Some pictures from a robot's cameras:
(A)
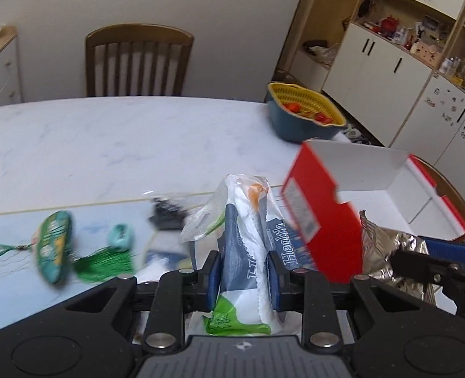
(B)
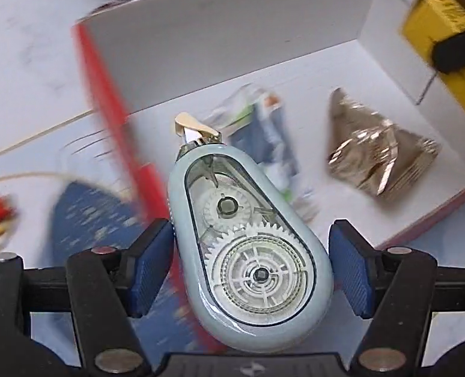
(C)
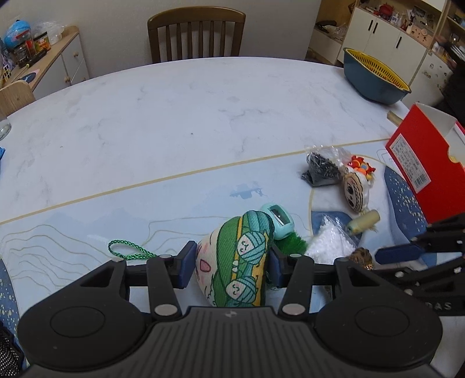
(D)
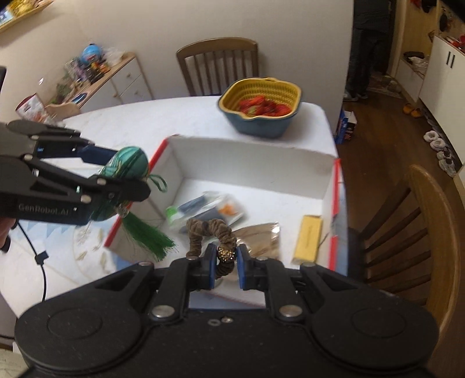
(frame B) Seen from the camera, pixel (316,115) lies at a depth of 38.1 cm.
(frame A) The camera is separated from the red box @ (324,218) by 35.1 cm.
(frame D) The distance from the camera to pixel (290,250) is 30.6 cm.
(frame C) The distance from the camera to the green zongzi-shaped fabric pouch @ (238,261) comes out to 11.8 cm.
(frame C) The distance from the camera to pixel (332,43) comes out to 198.5 cm.
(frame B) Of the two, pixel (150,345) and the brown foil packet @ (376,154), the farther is the brown foil packet @ (376,154).
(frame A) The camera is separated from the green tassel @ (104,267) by 29.0 cm.
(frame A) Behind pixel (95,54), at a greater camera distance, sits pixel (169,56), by 14.9 cm.
